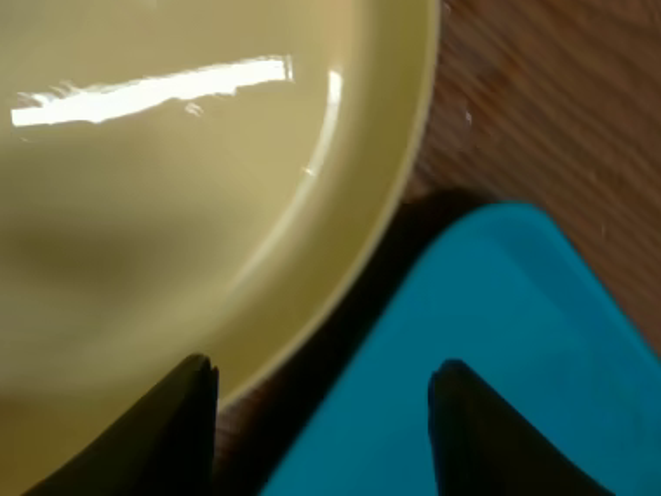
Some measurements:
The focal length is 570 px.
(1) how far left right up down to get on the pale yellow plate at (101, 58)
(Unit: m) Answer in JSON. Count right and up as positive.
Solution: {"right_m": -0.047, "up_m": 0.043}
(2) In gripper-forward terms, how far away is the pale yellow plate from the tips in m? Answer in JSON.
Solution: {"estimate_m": 0.049}
